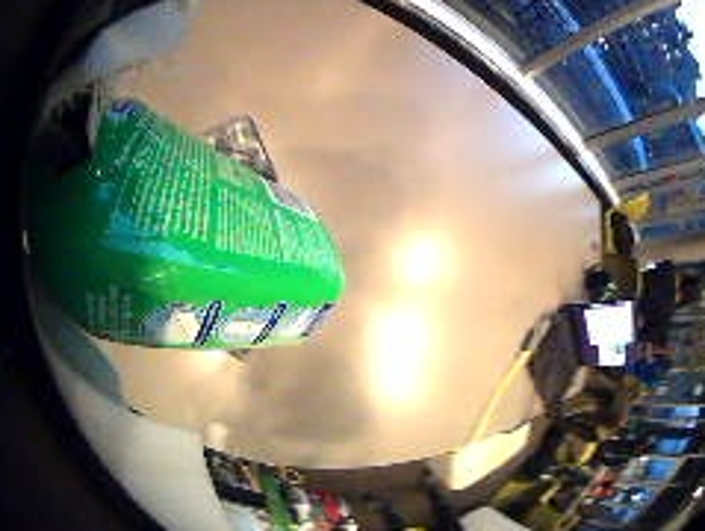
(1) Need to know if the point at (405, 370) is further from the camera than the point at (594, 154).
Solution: No
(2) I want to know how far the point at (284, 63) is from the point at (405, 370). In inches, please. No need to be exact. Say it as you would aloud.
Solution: Twenty-three inches
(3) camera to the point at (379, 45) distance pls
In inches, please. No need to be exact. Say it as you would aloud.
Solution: Thirteen inches
